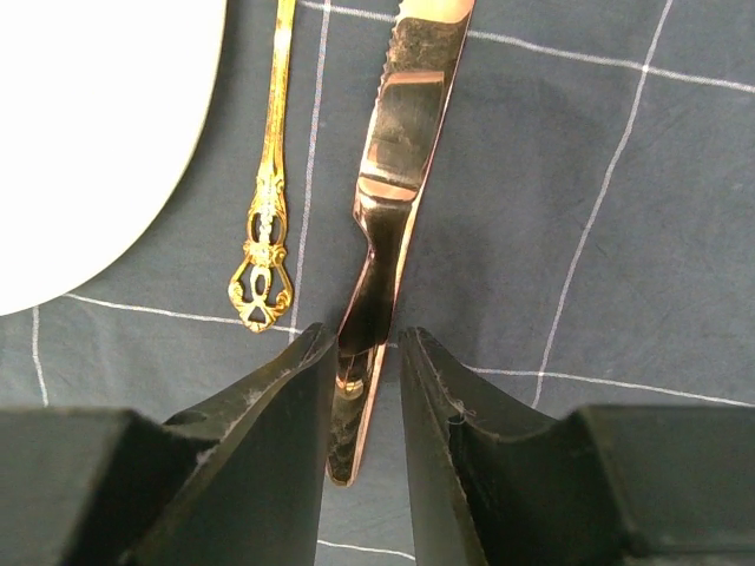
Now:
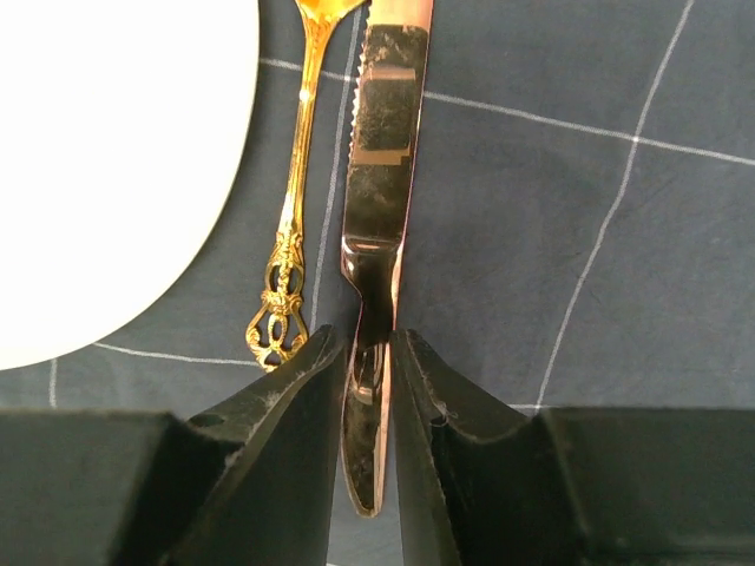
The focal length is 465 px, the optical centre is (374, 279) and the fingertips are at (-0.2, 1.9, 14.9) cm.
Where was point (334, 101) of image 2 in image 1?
[314, 34]
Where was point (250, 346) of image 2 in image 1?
[233, 301]
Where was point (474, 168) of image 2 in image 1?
[468, 103]
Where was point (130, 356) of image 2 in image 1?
[111, 310]
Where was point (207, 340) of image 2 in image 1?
[188, 293]
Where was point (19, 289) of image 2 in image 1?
out of view
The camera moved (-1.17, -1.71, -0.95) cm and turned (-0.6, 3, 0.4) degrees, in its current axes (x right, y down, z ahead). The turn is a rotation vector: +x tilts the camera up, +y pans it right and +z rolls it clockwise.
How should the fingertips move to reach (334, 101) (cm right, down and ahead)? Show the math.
Same point in image 1: (314, 34)
Lens distortion: small
With the camera's turn undone = (314, 34) rotated by (0.6, -3, -0.4) degrees = (287, 26)
Disparity in y = 26 - 101 = -75 px
Pixels from centre = 26 - 279 = -253 px
Depth = (focal length * move down - pixels from centre * move ahead) / disparity = (465 * (-1.71) - (-253) * (-0.95)) / (-75) = (-795.15 - 240.35) / (-75) = -1035.5 / (-75) = 13.8 cm
Right of the camera = (x - centre x) * depth / focal length = (334 - 374) * 13.8 / 465 = -1.2 cm
Down from the camera = (y - centre y) * depth / focal length = (101 - 279) * 13.8 / 465 = -5.3 cm
From the fingertips = (right, down, depth) - fingertips = (-1.2, -5.3, 13.8) - (-0.2, 1.9, 14.9) = (-1.0, -7.2, -1.1) cm
Is that point where the fingertips would close? no
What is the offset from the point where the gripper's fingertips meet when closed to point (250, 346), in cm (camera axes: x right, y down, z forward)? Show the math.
Same point in image 1: (233, 301)
Lens distortion: small
With the camera's turn undone = (233, 301) rotated by (0.6, -3, -0.4) degrees = (206, 298)
Disparity in y = 298 - 346 = -48 px
Pixels from centre = 298 - 279 = 19 px
Depth = (focal length * move down - pixels from centre * move ahead) / disparity = (465 * (-1.71) - 19 * (-0.95)) / (-48) = (-795.15 - (-18.05)) / (-48) = -777.1 / (-48) = 16.2 cm
Right of the camera = (x - centre x) * depth / focal length = (250 - 374) * 16.2 / 465 = -4.3 cm
Down from the camera = (y - centre y) * depth / focal length = (346 - 279) * 16.2 / 465 = 2.3 cm
From the fingertips = (right, down, depth) - fingertips = (-4.3, 2.3, 16.2) - (-0.2, 1.9, 14.9) = (-4.1, 0.4, 1.3) cm
Is that point where the fingertips would close? maybe
